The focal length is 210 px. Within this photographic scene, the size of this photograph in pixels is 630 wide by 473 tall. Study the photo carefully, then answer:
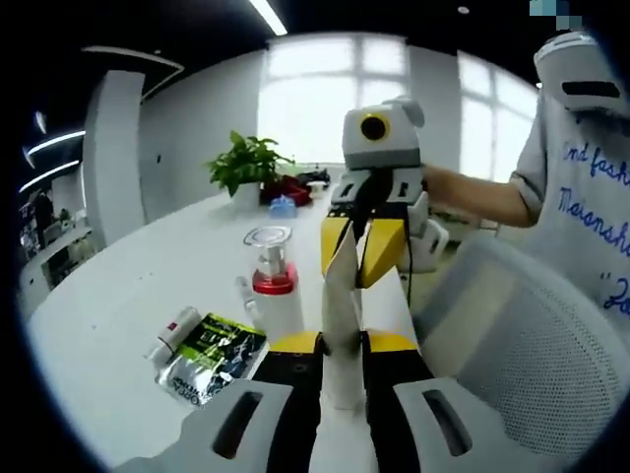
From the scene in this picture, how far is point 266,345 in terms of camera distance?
245 mm

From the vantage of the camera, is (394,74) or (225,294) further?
(394,74)

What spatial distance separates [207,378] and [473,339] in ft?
1.123

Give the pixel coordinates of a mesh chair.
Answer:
[512, 345]

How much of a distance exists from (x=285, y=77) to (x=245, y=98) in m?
0.510

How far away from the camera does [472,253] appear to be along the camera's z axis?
236mm

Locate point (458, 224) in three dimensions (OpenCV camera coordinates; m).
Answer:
(1.396, -0.212, 2.083)

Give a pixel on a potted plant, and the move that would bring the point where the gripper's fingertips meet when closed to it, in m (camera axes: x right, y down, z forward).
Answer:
(251,166), offset (-0.341, -0.365, 0.643)

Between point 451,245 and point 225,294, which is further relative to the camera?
point 451,245

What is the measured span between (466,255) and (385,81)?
2.336m

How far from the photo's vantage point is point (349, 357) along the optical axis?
0.353 feet

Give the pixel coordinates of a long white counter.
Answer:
(148, 325)

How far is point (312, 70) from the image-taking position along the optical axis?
170.1cm

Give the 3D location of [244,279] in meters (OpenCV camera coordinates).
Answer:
(-0.159, 0.064, 0.338)

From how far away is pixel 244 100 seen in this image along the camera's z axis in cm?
179.4

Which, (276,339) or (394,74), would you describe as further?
(394,74)

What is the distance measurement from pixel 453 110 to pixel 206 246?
8.361ft

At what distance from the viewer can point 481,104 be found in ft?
5.258

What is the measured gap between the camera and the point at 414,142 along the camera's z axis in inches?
6.58

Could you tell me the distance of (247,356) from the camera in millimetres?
223
